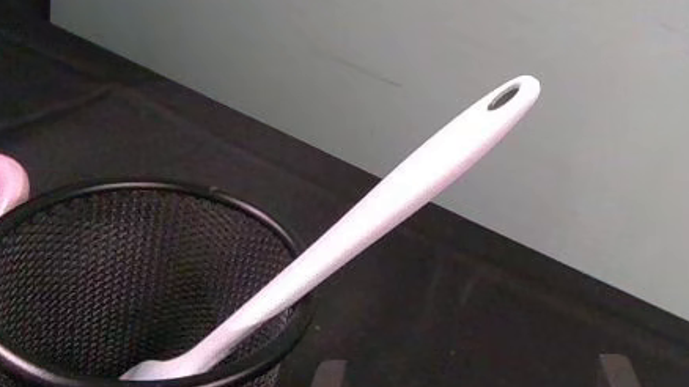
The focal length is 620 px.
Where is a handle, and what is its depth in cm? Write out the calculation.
Position in the image: (464, 140)
Endpoints: (184, 365), (538, 82)
Apparent span = √((538 − 184)² + (365 − 82)²) = 453 px
Physical span ≈ 13.4 cm
Distance from the camera = focal length × physical span ÷ apparent span = 620 × 13.4 ÷ 453 = 18.3 cm
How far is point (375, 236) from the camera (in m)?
0.177
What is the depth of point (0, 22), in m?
0.466
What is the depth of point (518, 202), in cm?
77.2
